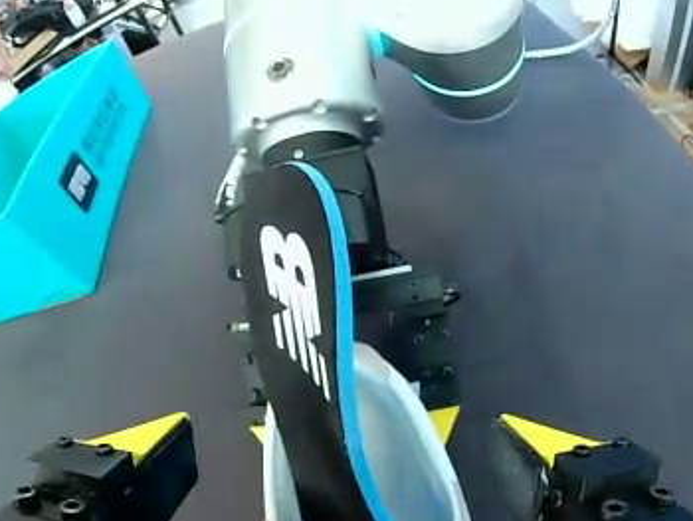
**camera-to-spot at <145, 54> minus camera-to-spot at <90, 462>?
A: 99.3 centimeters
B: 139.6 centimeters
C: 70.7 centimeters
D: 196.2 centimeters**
C: 70.7 centimeters

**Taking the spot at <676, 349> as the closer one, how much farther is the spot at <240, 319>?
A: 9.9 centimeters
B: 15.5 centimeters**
A: 9.9 centimeters

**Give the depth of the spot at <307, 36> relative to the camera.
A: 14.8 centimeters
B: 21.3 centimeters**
B: 21.3 centimeters

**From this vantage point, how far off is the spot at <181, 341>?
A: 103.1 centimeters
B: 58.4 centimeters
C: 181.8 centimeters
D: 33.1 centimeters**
D: 33.1 centimeters

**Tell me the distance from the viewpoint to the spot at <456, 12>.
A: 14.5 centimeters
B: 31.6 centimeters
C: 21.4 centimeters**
C: 21.4 centimeters

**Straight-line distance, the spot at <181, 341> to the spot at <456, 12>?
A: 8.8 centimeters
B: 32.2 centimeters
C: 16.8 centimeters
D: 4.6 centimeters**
B: 32.2 centimeters

